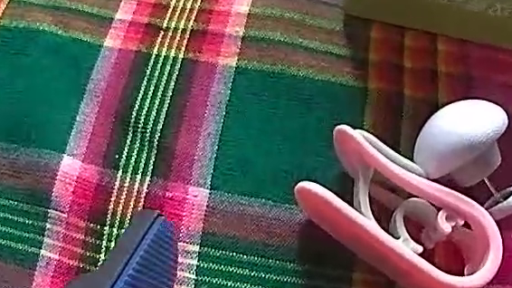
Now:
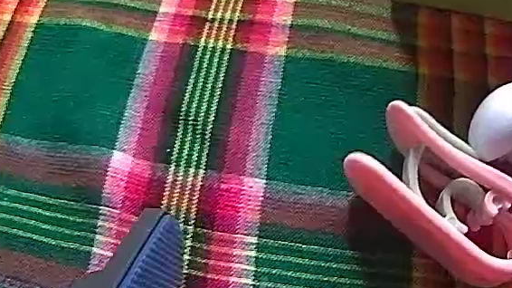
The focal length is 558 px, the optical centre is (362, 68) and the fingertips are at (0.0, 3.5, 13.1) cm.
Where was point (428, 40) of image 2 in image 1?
[379, 55]
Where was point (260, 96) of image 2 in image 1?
[208, 107]
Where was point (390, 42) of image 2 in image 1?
[340, 56]
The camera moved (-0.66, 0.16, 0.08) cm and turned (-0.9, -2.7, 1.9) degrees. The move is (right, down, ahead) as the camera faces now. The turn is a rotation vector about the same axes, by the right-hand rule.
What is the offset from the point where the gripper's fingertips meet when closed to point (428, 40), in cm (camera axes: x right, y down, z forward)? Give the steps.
Match in image 1: (379, 55)
Lens distortion: small
With the camera's turn undone = (379, 55) rotated by (0.9, 2.7, -1.9) degrees = (405, 45)
Parallax in x = 405 - 428 = -23 px
Pixels from centre = 405 - 362 = 43 px
Depth = (focal length · move right - pixels from centre · move ahead) / parallax = (558 · (-0.66) - 43 · 0.08) / (-23) = (-368.28 - 3.44) / (-23) = -371.72 / (-23) = 16.2 cm
Right of the camera = (x - centre x) · depth / focal length = (428 - 362) · 16.2 / 558 = 1.9 cm
Down from the camera = (y - centre y) · depth / focal length = (40 - 68) · 16.2 / 558 = -0.8 cm
Offset = (right, down, depth) - fingertips = (1.9, -0.8, 16.2) - (0.0, 3.5, 13.1) = (1.9, -4.3, 3.1) cm
Between the fingers? no
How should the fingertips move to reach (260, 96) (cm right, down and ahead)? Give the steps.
Match in image 1: (208, 107)
Lens distortion: too large to triangulate
Depth ≈ 14.3 cm
Right of the camera = (x - centre x) · depth / focal length = (260 - 362) · 14.3 / 558 = -2.6 cm
Down from the camera = (y - centre y) · depth / focal length = (96 - 68) · 14.3 / 558 = 0.7 cm
Offset = (right, down, depth) - fingertips = (-2.6, 0.7, 14.3) - (0.0, 3.5, 13.1) = (-2.6, -2.8, 1.2) cm
Between the fingers? no
